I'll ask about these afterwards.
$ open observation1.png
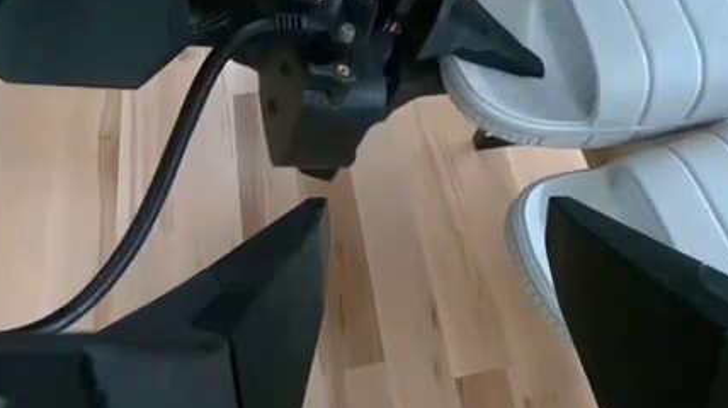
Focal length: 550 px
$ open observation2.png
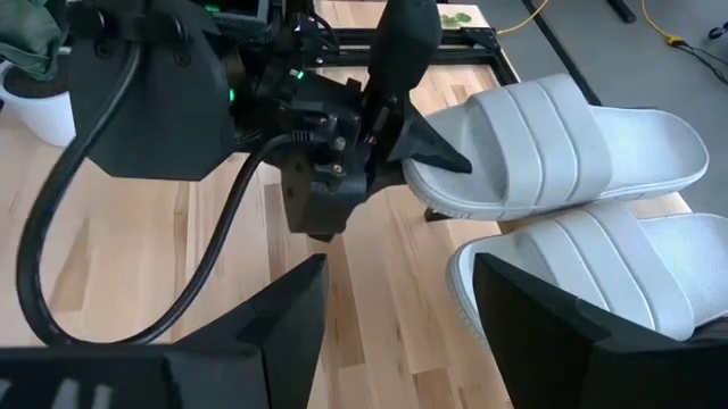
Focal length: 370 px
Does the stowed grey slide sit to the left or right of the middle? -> right
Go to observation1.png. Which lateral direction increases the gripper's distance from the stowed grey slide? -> left
